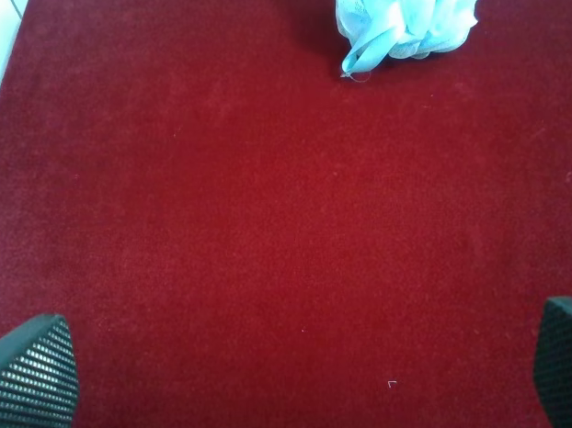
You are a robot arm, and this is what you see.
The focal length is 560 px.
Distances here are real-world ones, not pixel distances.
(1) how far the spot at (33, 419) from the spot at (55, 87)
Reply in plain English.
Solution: The Euclidean distance from the spot at (33, 419) to the spot at (55, 87) measures 47.2 cm.
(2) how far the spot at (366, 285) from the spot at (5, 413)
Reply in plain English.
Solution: The Euclidean distance from the spot at (366, 285) to the spot at (5, 413) measures 31.5 cm.
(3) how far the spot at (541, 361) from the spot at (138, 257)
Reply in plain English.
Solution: The Euclidean distance from the spot at (541, 361) to the spot at (138, 257) measures 33.0 cm.
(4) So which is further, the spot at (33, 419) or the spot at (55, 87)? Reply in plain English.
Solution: Checking the spot at (33, 419) against the spot at (55, 87), the farther from the camera turns out to be the spot at (55, 87).
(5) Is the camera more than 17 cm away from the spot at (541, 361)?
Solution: no
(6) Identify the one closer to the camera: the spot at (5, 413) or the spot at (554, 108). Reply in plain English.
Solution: Comparing the spot at (5, 413) and the spot at (554, 108), the smaller distance from the camera belongs to the spot at (5, 413).
